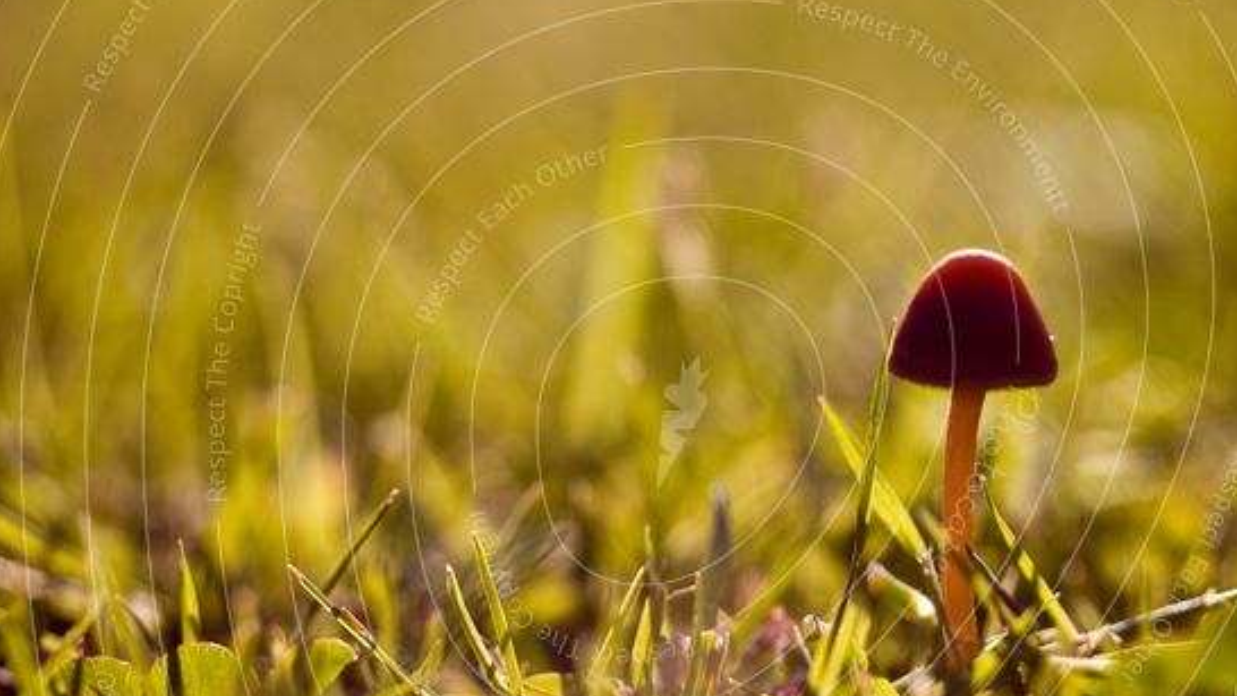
(1) Distance of the mushroom stem near (961, 522) relative to the small mushroom near (970, 363)?
Solution: Approximately 0.017 metres.
(2) Okay, and how long is the small mushroom near (970, 363)?
Solution: Approximately 0.039 metres.
(3) The small mushroom near (970, 363): how wide?
Solution: Approximately 0.016 metres.
(4) How long is the mushroom stem near (961, 522) in actual size?
Solution: Approximately 0.027 metres.
